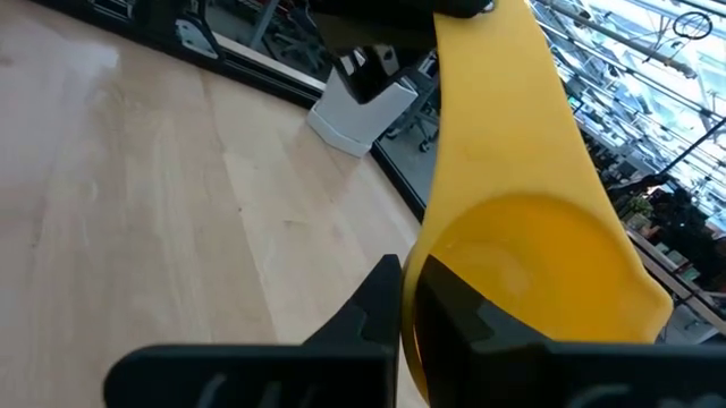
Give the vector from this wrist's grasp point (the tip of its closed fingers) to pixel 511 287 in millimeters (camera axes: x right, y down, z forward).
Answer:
(34, 6, 3)

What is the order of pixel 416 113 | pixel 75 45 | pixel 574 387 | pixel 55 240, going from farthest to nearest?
pixel 416 113
pixel 75 45
pixel 55 240
pixel 574 387

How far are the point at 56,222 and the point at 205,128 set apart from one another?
205 mm

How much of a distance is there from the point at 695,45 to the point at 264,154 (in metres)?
5.131

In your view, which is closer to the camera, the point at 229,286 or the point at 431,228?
the point at 431,228

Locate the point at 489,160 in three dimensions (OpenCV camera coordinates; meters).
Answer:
(0.034, -0.013, 0.101)

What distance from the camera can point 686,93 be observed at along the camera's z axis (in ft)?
12.559

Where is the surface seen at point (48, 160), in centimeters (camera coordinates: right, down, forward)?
(-22.7, -3.3, 25.9)

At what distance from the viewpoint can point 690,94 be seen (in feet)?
12.478

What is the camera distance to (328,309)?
0.308 metres

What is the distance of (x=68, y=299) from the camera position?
20.0cm

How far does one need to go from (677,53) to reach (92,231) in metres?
5.319

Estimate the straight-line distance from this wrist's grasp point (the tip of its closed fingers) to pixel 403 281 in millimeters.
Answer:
22

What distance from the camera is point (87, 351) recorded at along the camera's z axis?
0.186m

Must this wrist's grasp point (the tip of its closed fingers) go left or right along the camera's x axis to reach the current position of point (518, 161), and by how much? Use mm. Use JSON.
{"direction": "right", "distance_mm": 33}

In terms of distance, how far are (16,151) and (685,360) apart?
350 mm

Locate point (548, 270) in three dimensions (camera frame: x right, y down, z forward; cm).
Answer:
(5.7, 2.0, 11.3)

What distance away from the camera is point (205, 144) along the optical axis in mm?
386

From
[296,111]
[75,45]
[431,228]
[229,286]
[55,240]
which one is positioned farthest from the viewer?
[296,111]

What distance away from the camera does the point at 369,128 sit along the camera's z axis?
57.0 centimetres

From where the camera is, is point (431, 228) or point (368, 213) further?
point (368, 213)

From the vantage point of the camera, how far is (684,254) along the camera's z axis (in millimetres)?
2442

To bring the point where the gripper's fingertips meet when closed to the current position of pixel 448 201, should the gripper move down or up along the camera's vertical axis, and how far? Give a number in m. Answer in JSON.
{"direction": "up", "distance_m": 0.020}

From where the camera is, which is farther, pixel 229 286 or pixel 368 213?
pixel 368 213

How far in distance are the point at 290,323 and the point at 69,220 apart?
16.1 cm

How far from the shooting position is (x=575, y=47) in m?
4.563

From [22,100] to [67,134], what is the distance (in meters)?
0.043
